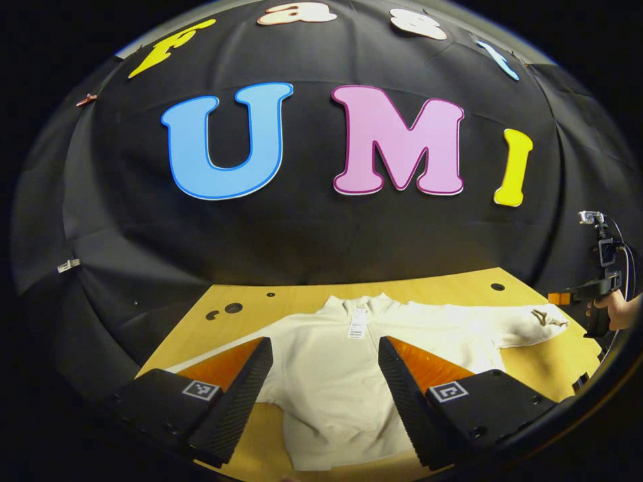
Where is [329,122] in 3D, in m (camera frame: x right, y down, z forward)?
(0.015, -0.300, 0.412)

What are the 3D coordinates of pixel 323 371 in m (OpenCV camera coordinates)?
(0.002, 0.272, 0.328)

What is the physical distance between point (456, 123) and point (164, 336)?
114.5cm

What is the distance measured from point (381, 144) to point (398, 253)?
340 millimetres

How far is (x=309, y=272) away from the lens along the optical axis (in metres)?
0.631

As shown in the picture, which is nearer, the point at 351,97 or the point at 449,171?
the point at 351,97

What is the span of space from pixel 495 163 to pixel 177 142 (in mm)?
862

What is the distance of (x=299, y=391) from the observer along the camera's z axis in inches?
10.96

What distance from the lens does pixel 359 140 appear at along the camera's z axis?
42.5 centimetres

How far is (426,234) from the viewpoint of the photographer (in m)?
0.552

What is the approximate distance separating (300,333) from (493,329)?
47.9 cm

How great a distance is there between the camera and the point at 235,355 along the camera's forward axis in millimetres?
110

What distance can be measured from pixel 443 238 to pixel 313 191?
0.402 m

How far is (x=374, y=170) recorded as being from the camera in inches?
17.98

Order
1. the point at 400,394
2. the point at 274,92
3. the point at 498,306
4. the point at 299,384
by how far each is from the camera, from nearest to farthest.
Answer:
the point at 400,394, the point at 299,384, the point at 274,92, the point at 498,306

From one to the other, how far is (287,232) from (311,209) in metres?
0.094

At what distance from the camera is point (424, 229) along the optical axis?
54.3 cm

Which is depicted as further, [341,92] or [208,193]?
[208,193]

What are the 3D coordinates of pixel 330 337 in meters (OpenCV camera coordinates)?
(0.018, 0.238, 0.426)

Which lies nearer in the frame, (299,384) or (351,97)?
(299,384)

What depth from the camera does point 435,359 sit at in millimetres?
96

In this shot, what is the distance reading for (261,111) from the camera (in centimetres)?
39.2

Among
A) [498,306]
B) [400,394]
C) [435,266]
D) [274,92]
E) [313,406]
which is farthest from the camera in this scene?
[435,266]
